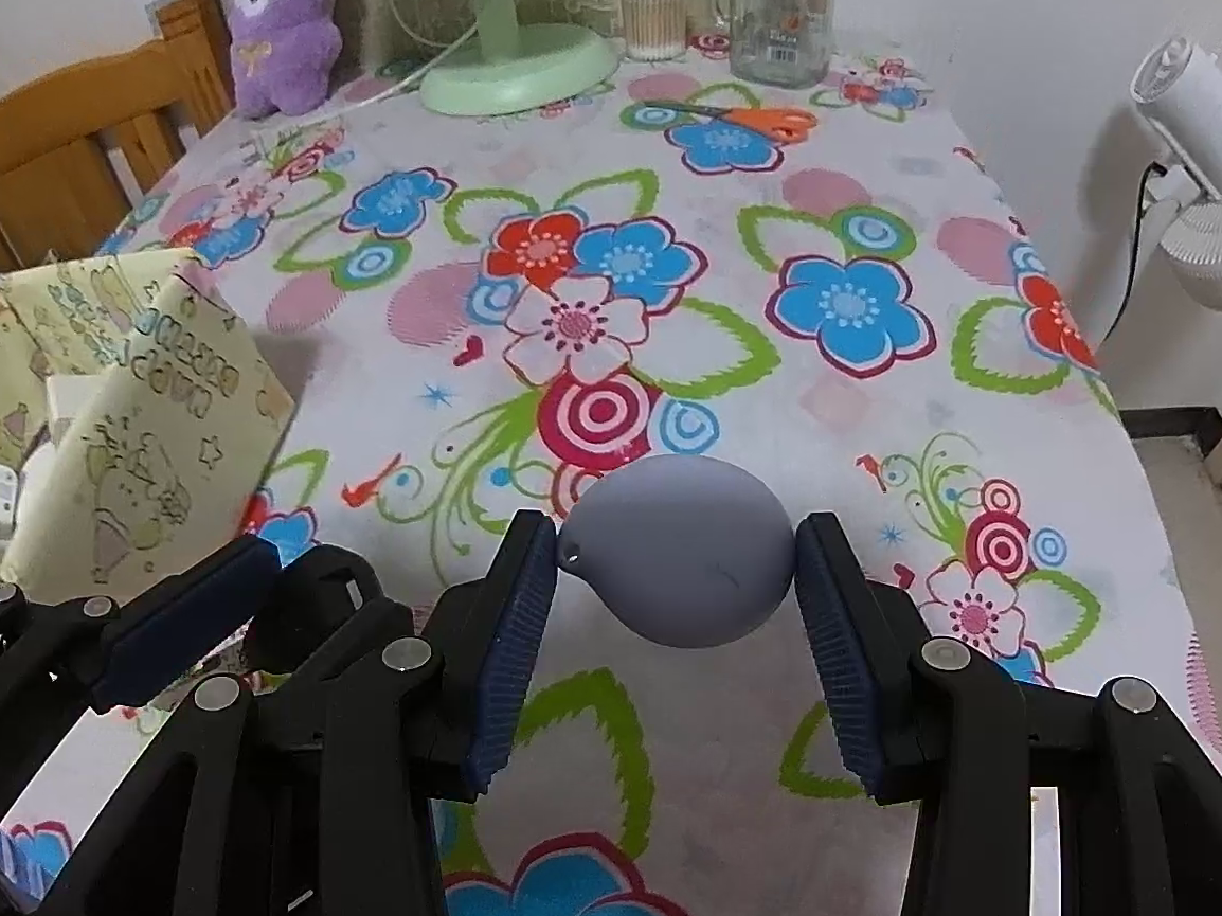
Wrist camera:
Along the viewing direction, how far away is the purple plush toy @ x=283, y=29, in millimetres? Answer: I'd say 465 mm.
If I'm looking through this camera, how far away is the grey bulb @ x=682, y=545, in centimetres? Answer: About 11.7 cm from the camera.
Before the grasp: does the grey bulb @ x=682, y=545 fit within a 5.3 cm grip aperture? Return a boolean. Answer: True
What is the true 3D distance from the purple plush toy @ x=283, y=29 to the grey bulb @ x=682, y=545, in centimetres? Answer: Around 60.9 cm, point to point.
